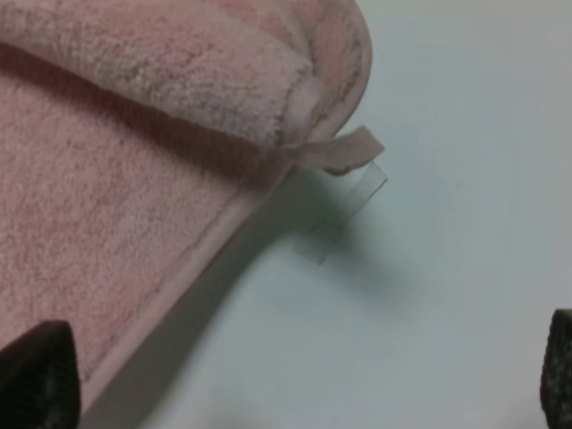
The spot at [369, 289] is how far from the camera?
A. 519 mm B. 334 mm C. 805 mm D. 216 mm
D
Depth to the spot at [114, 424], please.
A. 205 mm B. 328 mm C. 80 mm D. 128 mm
A
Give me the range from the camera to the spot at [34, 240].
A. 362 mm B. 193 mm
B
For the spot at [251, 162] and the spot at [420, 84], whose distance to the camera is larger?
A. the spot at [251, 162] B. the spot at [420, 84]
B
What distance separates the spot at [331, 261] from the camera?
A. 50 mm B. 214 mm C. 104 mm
B
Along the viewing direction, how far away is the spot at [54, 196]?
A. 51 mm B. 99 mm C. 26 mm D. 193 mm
D
